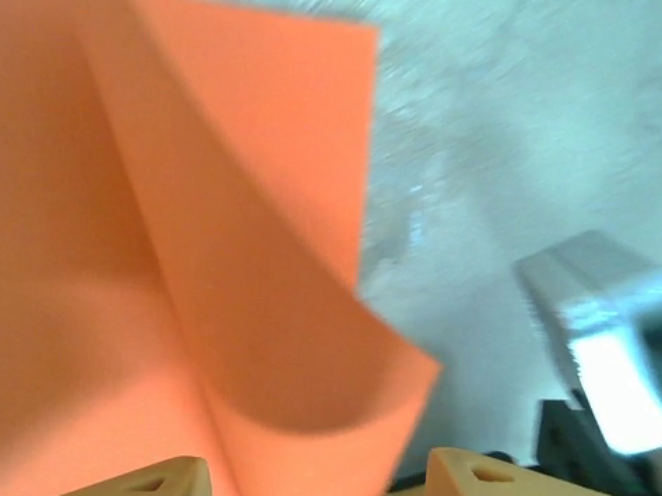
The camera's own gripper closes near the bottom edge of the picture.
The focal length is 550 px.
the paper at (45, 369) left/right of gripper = left
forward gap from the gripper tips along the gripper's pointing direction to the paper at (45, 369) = 12 mm
